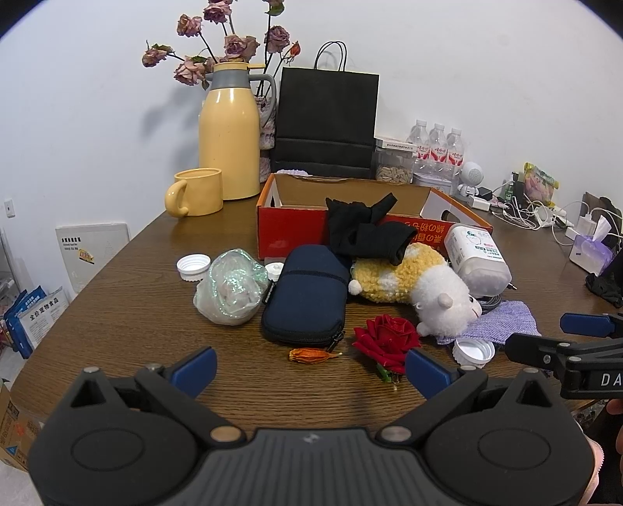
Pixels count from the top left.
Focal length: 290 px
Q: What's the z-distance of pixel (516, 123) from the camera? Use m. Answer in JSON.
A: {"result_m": 0.721}
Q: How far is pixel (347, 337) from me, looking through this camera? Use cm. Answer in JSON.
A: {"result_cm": 25.8}
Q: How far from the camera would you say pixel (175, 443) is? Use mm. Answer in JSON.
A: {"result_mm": 52}
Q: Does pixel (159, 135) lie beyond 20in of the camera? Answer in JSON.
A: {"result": true}
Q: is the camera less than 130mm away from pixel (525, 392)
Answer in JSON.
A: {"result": true}
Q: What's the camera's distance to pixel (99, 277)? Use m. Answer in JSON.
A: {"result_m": 0.312}
